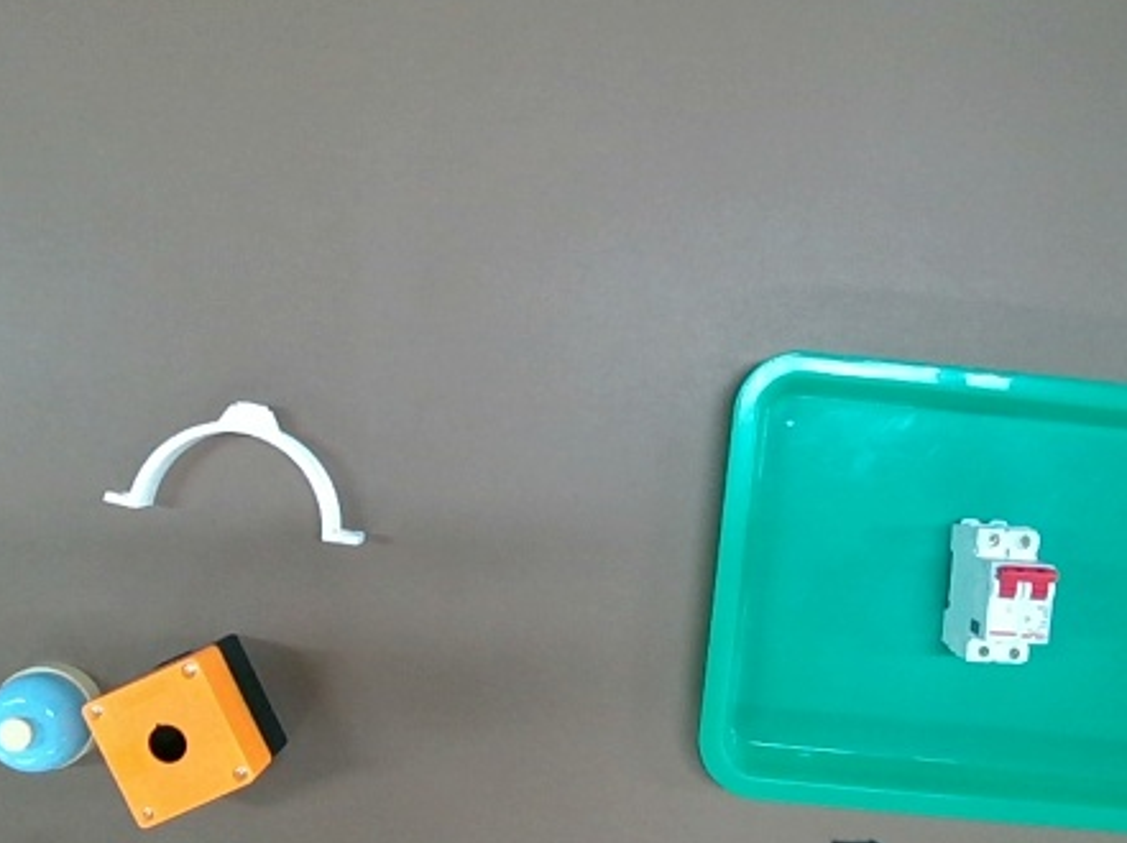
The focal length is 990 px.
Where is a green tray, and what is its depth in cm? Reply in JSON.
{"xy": [803, 731], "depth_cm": 60.6}
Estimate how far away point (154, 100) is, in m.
0.57
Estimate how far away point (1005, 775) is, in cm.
59.7
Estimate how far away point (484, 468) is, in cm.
59.3
